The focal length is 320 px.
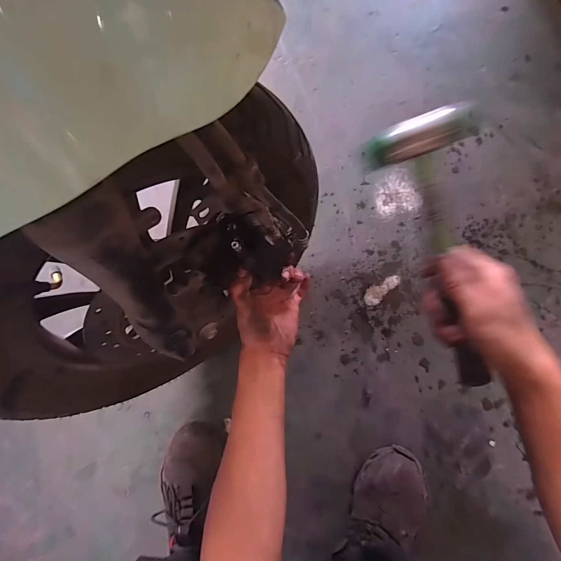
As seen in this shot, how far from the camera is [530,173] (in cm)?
57.3

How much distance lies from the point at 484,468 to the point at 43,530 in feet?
2.655

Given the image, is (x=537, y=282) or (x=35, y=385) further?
(x=537, y=282)

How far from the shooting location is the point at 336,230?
0.607 m

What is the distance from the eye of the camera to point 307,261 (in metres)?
0.606

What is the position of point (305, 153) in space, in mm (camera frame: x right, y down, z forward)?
(28, -137, 350)

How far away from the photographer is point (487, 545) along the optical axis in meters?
0.545

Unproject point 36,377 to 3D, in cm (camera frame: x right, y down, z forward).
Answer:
(-24.9, 9.9, 32.9)

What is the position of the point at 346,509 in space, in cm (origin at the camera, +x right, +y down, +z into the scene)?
(11.7, 40.3, 57.0)

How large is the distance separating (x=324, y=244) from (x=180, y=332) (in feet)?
1.178

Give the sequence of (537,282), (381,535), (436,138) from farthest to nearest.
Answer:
(537,282) > (381,535) > (436,138)

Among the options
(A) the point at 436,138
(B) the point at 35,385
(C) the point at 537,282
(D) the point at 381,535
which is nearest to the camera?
(A) the point at 436,138

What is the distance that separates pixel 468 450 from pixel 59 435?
73.5cm

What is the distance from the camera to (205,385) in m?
0.606

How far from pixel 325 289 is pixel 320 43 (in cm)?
47.5

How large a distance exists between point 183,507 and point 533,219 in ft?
2.507

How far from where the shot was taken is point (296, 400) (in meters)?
0.596

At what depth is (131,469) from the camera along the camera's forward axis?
23.66 inches

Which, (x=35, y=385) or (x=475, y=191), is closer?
(x=35, y=385)

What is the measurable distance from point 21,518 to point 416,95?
1074mm

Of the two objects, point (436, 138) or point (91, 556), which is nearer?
point (436, 138)

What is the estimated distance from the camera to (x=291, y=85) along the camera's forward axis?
624 mm

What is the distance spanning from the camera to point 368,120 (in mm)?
612
